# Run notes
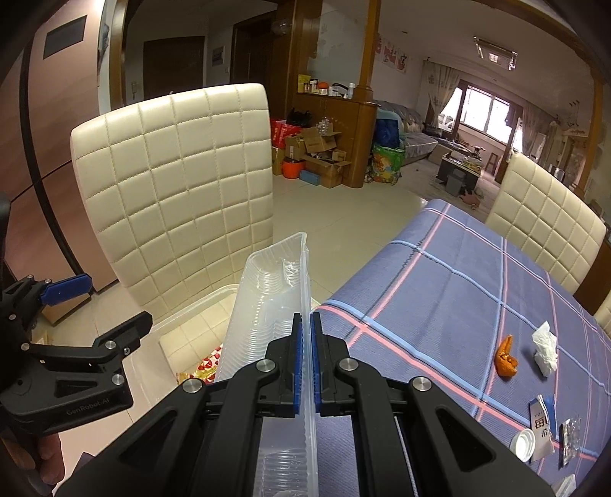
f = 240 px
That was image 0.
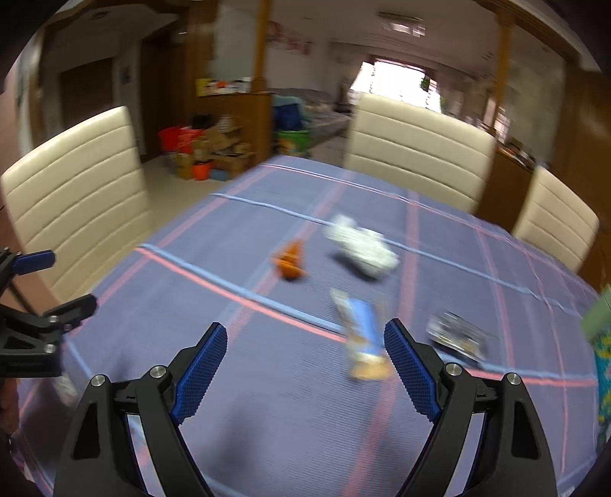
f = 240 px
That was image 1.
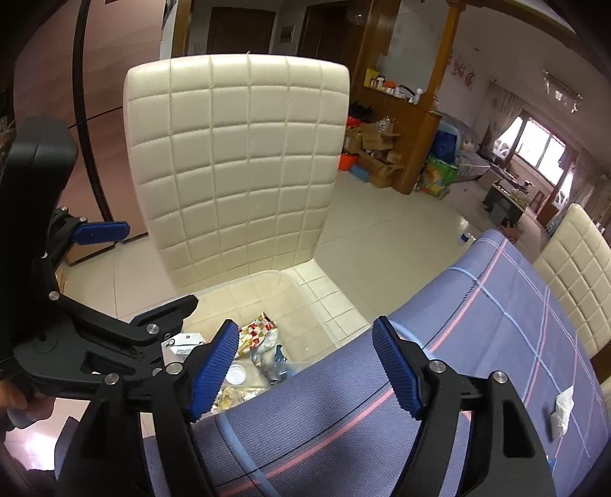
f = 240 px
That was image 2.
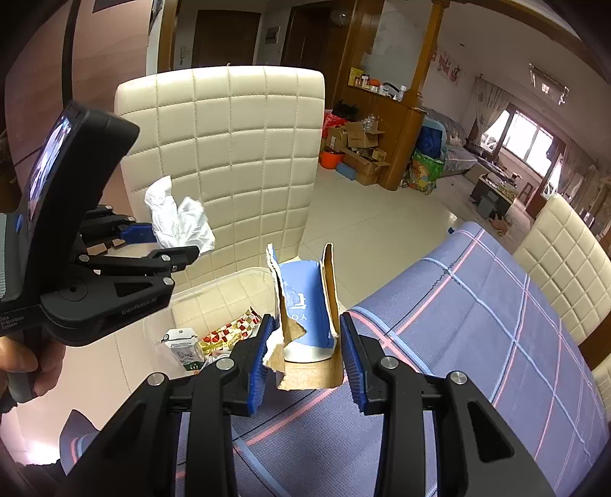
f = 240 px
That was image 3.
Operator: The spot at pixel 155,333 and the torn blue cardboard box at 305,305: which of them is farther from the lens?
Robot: The spot at pixel 155,333.
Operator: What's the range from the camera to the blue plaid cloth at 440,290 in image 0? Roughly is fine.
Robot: 10 inches.
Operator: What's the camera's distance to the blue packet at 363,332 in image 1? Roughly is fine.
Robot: 8 inches.
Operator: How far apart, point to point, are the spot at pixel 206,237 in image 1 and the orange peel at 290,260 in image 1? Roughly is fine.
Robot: 5 inches.
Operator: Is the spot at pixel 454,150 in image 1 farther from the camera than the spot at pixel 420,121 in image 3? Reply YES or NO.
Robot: NO.
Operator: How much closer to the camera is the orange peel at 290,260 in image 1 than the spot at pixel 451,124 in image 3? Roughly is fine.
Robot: 128 inches.
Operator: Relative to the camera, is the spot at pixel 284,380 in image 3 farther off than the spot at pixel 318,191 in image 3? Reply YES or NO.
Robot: NO.
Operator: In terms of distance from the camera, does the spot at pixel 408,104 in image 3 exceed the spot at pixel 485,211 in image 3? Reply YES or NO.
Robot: NO.
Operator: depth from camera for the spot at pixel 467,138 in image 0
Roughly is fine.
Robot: 160 inches.
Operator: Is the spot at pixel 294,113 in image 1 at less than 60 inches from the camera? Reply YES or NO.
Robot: NO.
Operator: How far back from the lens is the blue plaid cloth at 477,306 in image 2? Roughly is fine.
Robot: 9 inches.
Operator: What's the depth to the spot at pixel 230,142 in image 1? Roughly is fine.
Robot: 79 inches.
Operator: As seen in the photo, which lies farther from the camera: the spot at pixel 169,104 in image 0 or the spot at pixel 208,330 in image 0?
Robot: The spot at pixel 208,330 in image 0.
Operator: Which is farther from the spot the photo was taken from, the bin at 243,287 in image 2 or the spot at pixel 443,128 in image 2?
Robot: The spot at pixel 443,128 in image 2.
